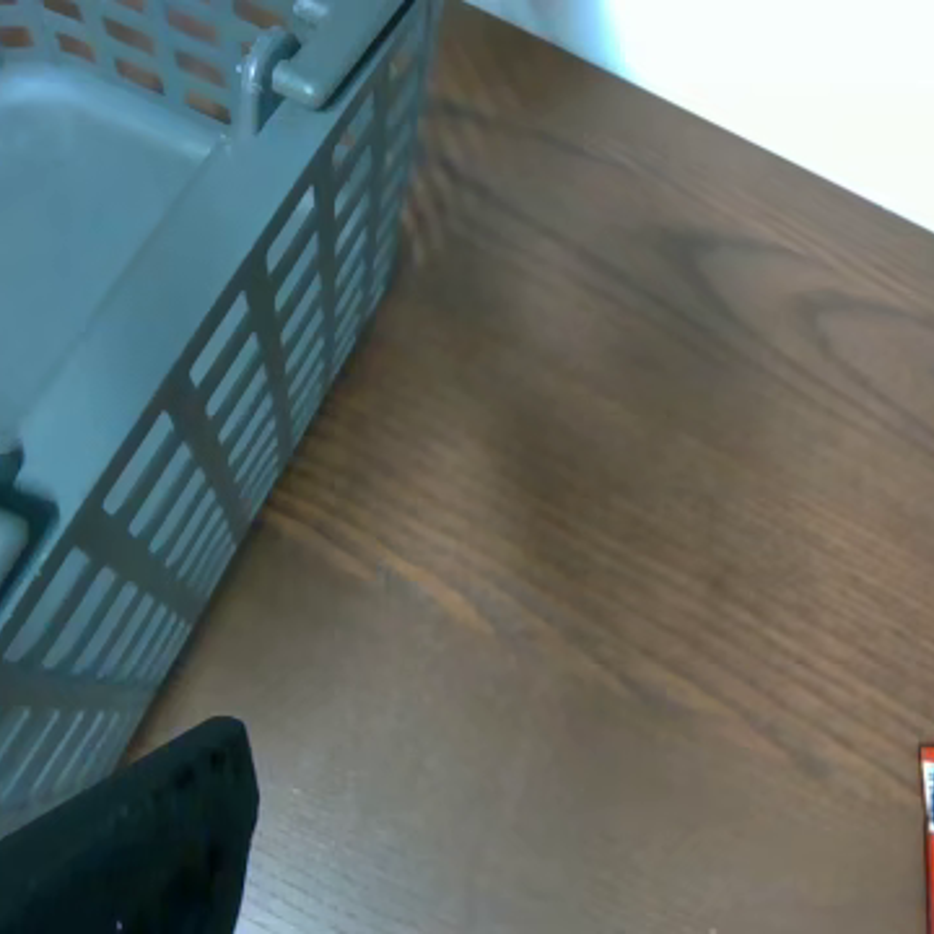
Input: What left-right and up-down translation of the end effector aligns it with the grey basket located at (66, 416), leaving depth alone in millimetres? Roughly is fine.
Output: left 98, then up 11
Input: In the direction the gripper is pointing, how far off is the grey basket located at (66, 416) in millimetres? Roughly is fine. Just the number.
Output: 75
